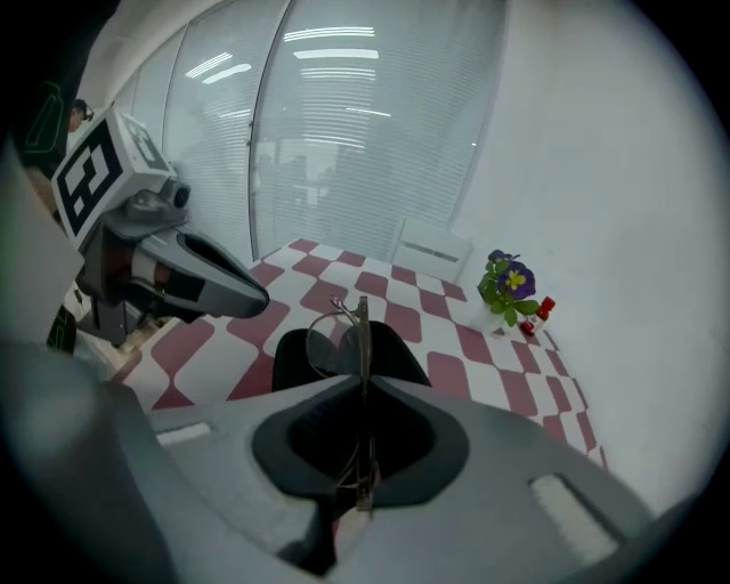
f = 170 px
Prompt: Give me the range from the camera to the surface at (520, 372). No need to be exact.
Response: ~23 centimeters

Prompt: For this image, determine the depth of the surface at (516, 248). No need to be exact.
Response: ~59 centimeters

Prompt: What's the distance from my viewpoint to the surface at (373, 226)? No need to be exact.
Response: ~81 centimeters

Prompt: How far is the surface at (254, 172) from me, looking through this camera? No need to be exact.
Response: ~73 centimeters

Prompt: So how far away from us is the surface at (243, 185) in this picture? No need to be exact.
Response: ~76 centimeters

Prompt: Quick check: how far is the surface at (373, 226) from the surface at (439, 170)? No need to be exact.
Response: ~40 centimeters

Prompt: The surface at (439, 170) is less than 30 centimeters from camera, true? Reply YES or NO.
Response: NO

Prompt: How far back from the lens is the surface at (265, 339)? No need to be exact.
Response: ~19 centimeters

